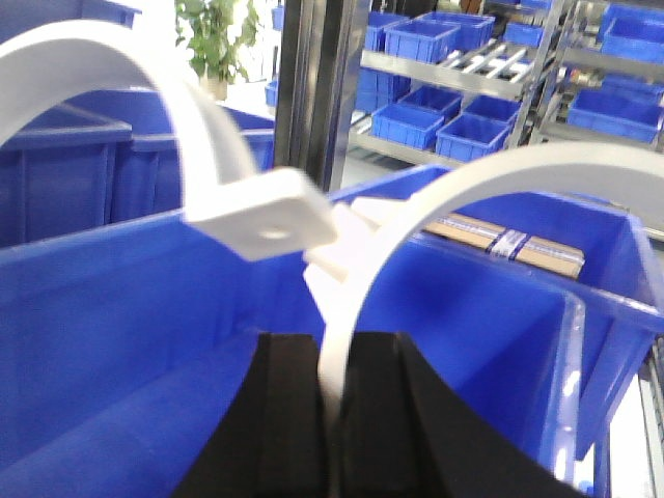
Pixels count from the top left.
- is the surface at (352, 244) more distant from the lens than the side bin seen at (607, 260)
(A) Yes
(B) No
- B
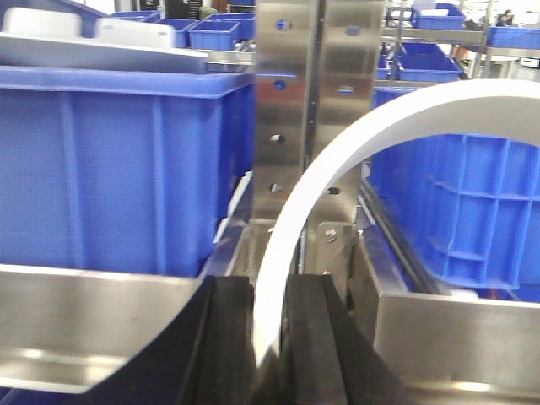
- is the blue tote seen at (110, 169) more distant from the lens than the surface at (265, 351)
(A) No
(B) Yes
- B
